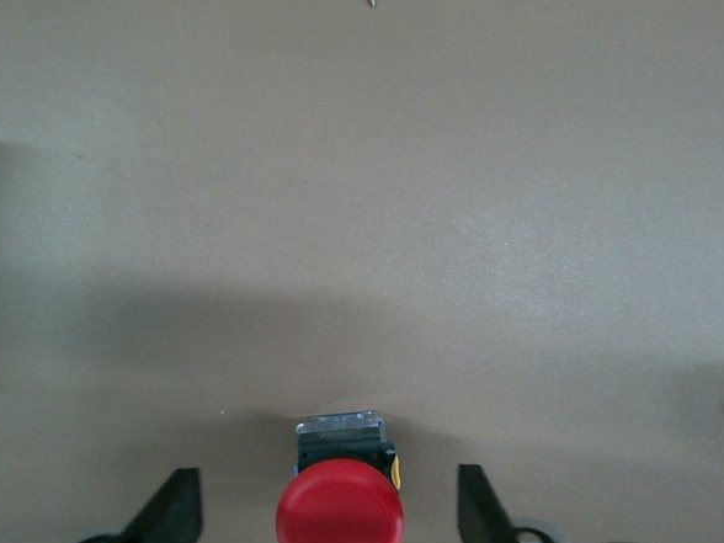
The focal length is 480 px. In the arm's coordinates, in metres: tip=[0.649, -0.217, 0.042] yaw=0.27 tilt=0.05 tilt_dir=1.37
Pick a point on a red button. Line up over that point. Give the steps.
Red button: at (339, 522)
Where the gripper would land: (330, 481)
Offset right in the image ≈ 0.004 m
Offset up in the image ≈ -0.001 m
Image right, in the arm's axes = (cos(yaw), sin(yaw)) = (cos(0.27), sin(0.27)) = (0.964, 0.267)
Image up, in the arm's axes = (-sin(yaw), cos(yaw)) = (-0.267, 0.964)
Move = offset right × image right + offset up × image up = 0.004 × (0.964, 0.267) + (-0.001) × (-0.267, 0.964) = (0.004, 0.000) m
New position = tip + move = (0.649, -0.217) + (0.004, 0.000) = (0.653, -0.217) m
Length of the move = √(0.004² + 0.000²) = 0.004 m
Lined up to begin with (within 0.02 m)? 0.004 < 0.02, so yes
